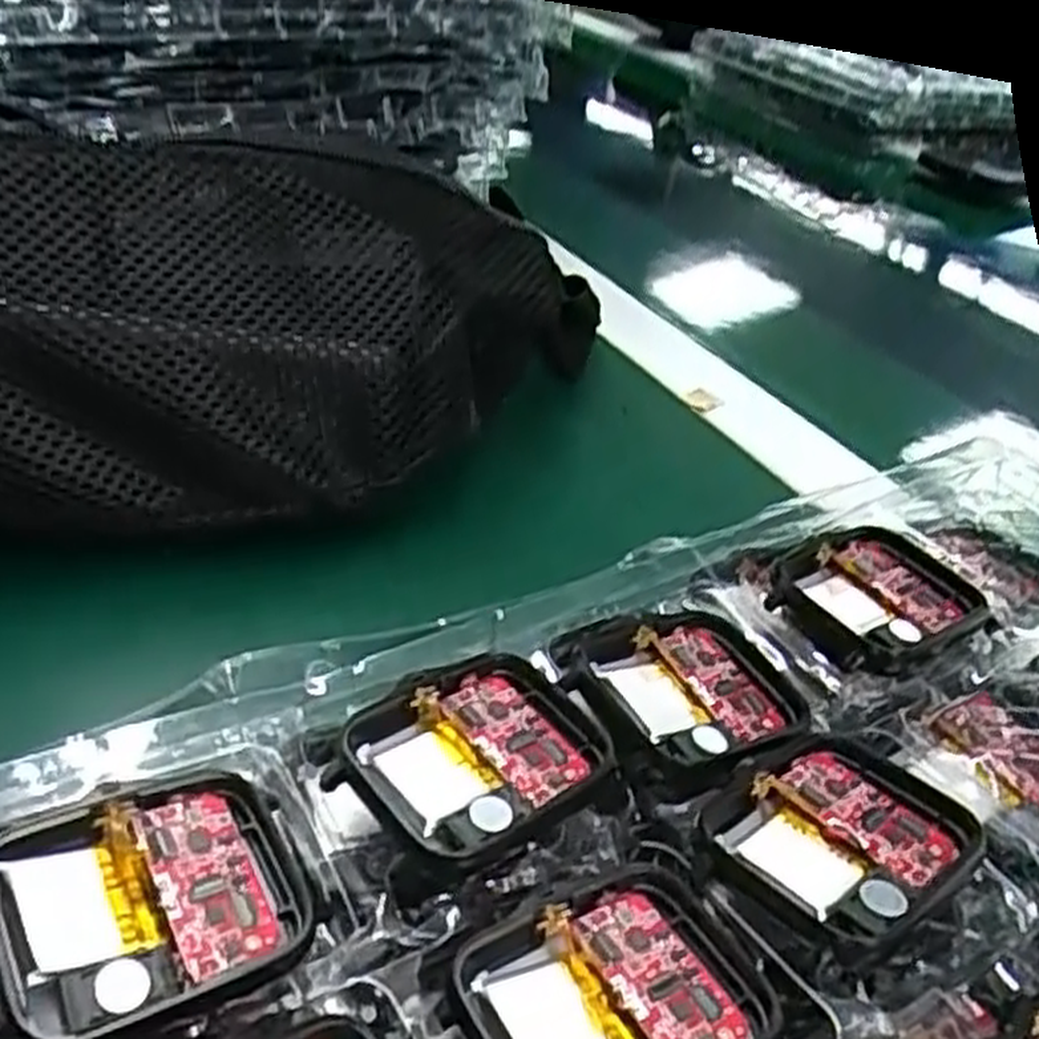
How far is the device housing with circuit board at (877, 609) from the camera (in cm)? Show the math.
Endpoints: (803, 542), (936, 655)
Actual span ≈ 4.1 cm
Apparent span = √((936 − 803)² + (655 − 542)²) = 175 px
Focal length ≈ 1020 px
Depth = focal length × actual span / apparent span = 1020 × 4.1 / 175 = 23.9 cm
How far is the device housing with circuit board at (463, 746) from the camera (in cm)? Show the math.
Endpoints: (374, 814), (573, 702)
Actual span ≈ 4.1 cm
Apparent span = √((573 − 374)² + (814 − 702)²) = 228 px
Depth = focal length × actual span / apparent span = 1020 × 4.1 / 228 = 18.3 cm
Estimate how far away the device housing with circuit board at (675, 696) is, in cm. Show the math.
Endpoints: (610, 617), (722, 785)
Actual span ≈ 4.1 cm
Apparent span = √((722 − 610)² + (785 − 617)²) = 202 px
Depth = focal length × actual span / apparent span = 1020 × 4.1 / 202 = 20.7 cm
